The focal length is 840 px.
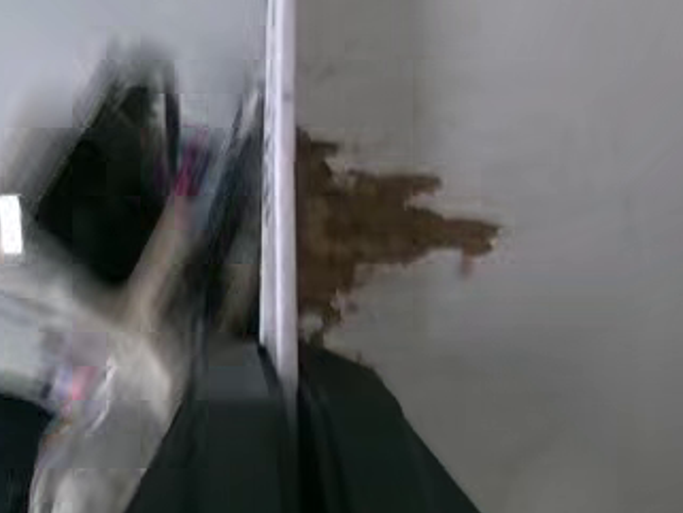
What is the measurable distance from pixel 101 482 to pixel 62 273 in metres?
0.115

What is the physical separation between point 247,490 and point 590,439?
0.222 ft

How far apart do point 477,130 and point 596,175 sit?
0.019m

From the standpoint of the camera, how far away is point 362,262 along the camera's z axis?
11.8cm

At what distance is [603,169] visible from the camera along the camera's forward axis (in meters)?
0.130

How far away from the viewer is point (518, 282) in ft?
0.400

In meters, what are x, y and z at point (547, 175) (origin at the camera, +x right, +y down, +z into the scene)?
(0.029, -0.011, 0.127)

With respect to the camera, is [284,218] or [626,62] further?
[626,62]

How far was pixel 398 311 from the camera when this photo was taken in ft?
0.386

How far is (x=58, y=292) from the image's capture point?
0.684 ft

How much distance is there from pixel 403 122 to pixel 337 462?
0.216ft

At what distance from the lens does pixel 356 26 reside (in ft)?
0.427

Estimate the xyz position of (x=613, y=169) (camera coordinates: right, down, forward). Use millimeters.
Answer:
(39, -12, 131)

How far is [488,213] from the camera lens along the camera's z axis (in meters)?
0.123

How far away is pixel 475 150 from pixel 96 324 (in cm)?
12.7

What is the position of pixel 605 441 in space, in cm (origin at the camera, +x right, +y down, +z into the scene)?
(3.5, 2.5, 12.1)

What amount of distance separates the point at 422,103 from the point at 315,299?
34 millimetres

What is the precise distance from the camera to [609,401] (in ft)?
0.401

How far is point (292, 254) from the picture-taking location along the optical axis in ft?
0.309
